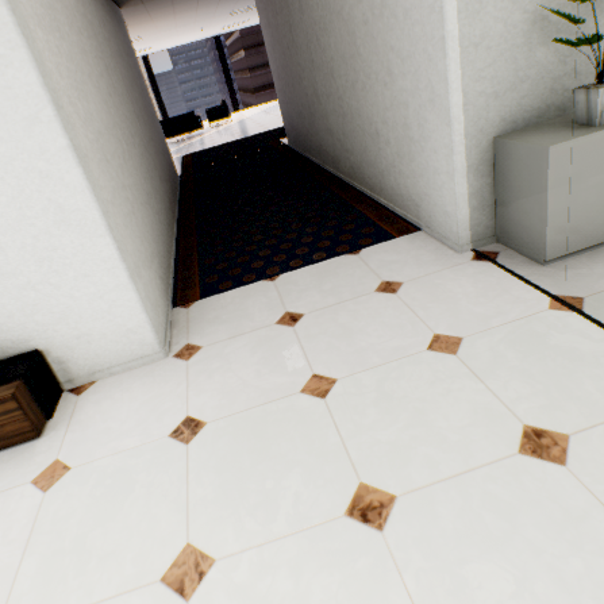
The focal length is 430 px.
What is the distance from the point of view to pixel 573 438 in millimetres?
1878

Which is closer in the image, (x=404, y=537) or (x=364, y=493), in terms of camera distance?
(x=404, y=537)

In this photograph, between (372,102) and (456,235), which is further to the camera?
(372,102)

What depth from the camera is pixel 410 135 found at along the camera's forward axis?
3.48 m

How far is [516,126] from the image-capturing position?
299cm

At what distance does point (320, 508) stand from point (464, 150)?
7.98ft

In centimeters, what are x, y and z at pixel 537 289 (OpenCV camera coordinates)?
(144, -9, 277)

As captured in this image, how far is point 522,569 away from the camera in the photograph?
1523 mm

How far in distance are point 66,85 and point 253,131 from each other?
9.76 metres

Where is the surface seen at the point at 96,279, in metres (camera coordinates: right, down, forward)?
(-1.30, -0.15, 2.63)

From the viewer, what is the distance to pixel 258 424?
229 cm

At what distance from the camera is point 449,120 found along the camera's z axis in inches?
113

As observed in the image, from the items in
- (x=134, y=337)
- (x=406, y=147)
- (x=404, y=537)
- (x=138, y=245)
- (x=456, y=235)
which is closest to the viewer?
(x=404, y=537)

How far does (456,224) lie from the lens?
328cm

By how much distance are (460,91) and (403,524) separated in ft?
8.30

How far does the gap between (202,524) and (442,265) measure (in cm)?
234

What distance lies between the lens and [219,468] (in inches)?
83.0

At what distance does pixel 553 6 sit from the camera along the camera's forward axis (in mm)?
2674

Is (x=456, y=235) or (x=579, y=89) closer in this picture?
(x=579, y=89)

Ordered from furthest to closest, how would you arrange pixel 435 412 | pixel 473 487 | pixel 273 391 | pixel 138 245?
pixel 138 245, pixel 273 391, pixel 435 412, pixel 473 487

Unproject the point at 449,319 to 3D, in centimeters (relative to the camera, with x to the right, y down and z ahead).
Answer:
(88, 9, 270)

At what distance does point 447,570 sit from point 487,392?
862 millimetres

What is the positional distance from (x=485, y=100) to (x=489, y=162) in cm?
43
